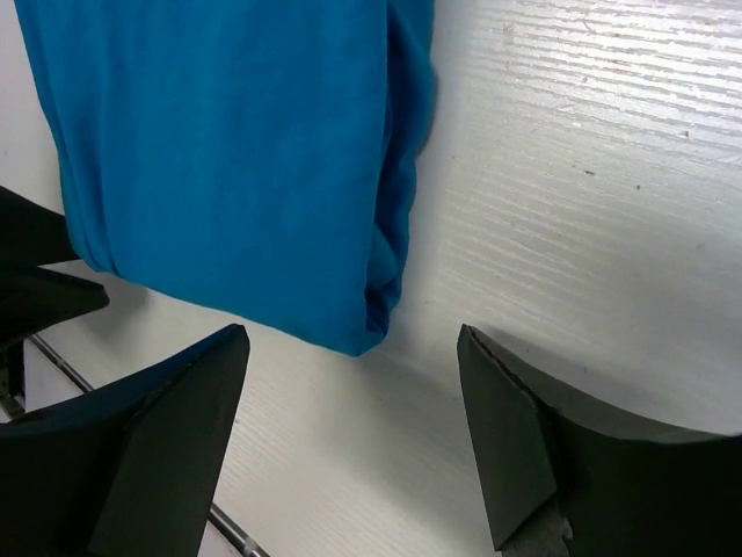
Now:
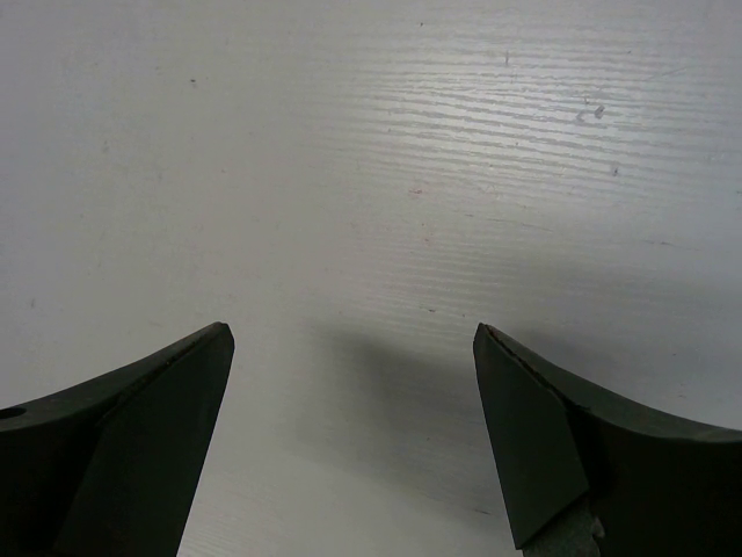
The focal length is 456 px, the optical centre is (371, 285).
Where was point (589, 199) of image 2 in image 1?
out of view
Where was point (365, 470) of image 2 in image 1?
[432, 369]
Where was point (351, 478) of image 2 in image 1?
[411, 375]
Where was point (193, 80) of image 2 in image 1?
out of view
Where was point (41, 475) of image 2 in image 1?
on the gripper
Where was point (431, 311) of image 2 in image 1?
[589, 172]
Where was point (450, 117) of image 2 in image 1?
out of view
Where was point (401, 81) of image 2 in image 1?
out of view
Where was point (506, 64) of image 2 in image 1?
out of view
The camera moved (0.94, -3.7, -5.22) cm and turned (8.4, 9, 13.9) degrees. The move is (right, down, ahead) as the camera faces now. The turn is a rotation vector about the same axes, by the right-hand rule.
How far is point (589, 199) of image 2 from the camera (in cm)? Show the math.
Match in image 1: out of view, so can't triangulate
Depth by eye ≈ 17.3 cm
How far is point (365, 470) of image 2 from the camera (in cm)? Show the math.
Match in image 1: (432, 369)
Lens distortion: small
With the camera's turn undone = (432, 369) rotated by (-8.4, -9, -13.9) degrees = (389, 429)
Shift in y = 429 − 470 = -41 px
Pixels from centre = 429 − 285 = 144 px
Depth = (focal length × move down − pixels from centre × move ahead) ÷ shift = (456 × (-3.7) − 144 × (-5.22)) ÷ (-41) = (-1687.2 − (-751.68)) ÷ (-41) = -935.52 ÷ (-41) = 22.8 cm
